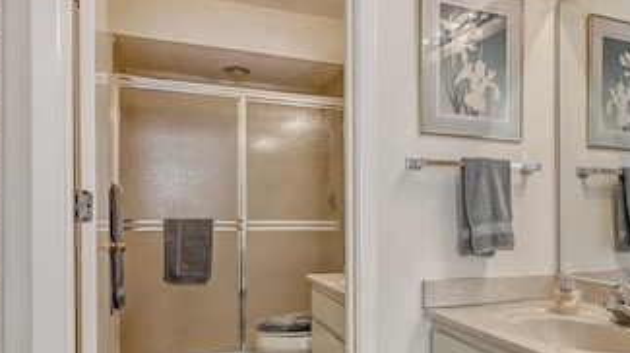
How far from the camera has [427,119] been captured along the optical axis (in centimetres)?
165

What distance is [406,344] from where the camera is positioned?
160cm

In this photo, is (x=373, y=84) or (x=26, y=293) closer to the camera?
(x=26, y=293)

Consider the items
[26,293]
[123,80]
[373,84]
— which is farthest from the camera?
[123,80]

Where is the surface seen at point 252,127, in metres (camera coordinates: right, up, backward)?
(-0.40, 0.35, -3.75)

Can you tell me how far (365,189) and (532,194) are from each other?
0.66m

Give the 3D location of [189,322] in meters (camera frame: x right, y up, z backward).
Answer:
(-0.83, -1.03, -3.61)

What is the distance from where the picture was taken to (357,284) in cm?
158

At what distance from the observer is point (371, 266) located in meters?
1.58

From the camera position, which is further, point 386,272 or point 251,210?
point 251,210

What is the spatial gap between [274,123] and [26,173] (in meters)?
2.53

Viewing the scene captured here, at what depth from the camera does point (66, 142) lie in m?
1.35

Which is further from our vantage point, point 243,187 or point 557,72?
point 243,187

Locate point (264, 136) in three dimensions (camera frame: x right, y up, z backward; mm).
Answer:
(-324, 282, -3782)

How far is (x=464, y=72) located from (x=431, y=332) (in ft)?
2.98

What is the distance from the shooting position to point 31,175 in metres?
1.32

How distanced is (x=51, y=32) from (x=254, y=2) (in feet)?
6.94

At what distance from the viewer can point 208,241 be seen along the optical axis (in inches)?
137

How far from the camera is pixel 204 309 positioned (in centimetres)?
365

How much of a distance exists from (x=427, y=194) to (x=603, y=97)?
74 cm

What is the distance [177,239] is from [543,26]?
261cm

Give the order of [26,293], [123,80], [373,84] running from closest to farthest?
1. [26,293]
2. [373,84]
3. [123,80]

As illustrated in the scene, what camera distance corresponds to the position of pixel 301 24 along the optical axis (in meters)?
3.45
